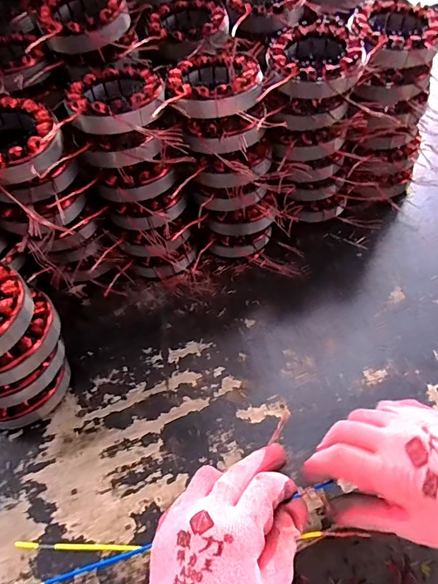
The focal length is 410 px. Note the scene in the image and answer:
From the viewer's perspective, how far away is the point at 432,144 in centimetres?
56.7

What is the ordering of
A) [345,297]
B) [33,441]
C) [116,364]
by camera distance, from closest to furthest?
[33,441] < [116,364] < [345,297]

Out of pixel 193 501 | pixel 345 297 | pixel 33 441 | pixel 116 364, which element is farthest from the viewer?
pixel 345 297

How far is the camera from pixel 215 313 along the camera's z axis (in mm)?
437

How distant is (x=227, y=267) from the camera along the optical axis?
1.544 feet

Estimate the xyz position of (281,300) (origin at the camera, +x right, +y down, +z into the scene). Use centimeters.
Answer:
(6.8, 0.9, 44.5)

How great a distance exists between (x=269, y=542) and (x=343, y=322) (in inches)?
9.19

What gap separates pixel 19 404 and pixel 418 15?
521 millimetres

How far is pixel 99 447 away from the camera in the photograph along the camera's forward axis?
0.354 metres

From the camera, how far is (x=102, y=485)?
1.096 feet

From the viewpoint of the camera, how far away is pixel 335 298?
1.461ft

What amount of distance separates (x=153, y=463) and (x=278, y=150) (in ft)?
1.048

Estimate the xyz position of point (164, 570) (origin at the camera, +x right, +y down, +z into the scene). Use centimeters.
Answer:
(-3.2, 16.4, 24.2)

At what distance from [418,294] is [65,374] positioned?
14.40 inches

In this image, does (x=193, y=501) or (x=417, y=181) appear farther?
(x=417, y=181)

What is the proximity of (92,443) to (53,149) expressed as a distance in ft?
0.827

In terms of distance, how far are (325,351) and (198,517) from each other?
0.212m

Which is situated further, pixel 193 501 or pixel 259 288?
pixel 259 288

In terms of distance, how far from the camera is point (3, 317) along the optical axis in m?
0.290

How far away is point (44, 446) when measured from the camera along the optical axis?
1.169ft

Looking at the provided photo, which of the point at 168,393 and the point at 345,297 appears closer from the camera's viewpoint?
the point at 168,393

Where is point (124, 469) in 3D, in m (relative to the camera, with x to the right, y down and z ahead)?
(-0.078, 0.147, 0.342)

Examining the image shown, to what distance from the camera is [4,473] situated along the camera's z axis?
34.4 cm
